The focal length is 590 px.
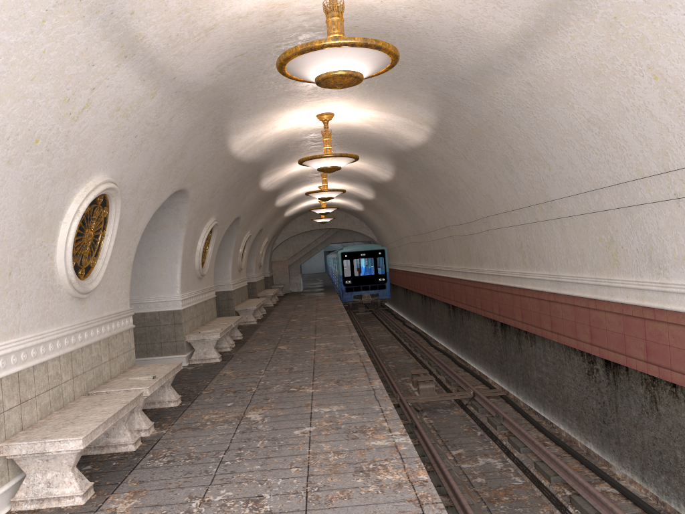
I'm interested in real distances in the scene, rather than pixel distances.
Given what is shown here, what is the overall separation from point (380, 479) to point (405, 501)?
0.45 meters

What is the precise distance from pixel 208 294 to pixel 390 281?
15193 millimetres

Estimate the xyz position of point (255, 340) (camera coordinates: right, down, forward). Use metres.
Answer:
(-1.88, 1.81, 12.90)

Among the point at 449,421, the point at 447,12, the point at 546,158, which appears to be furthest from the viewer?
the point at 449,421

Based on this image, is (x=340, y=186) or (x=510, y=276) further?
(x=340, y=186)

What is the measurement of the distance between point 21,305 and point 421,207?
11321 mm

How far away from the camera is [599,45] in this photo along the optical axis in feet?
15.3

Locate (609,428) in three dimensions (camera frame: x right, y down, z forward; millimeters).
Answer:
(3138, 2020, 6983)

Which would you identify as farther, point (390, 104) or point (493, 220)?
point (493, 220)

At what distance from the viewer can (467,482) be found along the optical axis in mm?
7142

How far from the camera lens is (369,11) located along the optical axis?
18.6 ft

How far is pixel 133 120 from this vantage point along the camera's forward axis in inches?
224

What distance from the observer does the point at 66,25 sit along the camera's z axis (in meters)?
3.82

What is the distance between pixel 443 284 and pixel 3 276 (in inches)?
475

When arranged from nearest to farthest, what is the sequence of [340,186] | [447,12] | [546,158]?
[447,12]
[546,158]
[340,186]

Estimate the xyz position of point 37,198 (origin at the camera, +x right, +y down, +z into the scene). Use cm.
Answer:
(-244, -47, 474)

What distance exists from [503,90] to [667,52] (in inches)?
94.7

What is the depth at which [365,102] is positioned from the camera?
890 centimetres

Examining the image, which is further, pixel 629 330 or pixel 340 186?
pixel 340 186

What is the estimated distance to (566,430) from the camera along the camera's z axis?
8265mm

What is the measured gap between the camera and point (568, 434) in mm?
8037

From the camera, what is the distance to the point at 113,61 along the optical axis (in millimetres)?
4608

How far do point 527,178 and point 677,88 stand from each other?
11.4ft
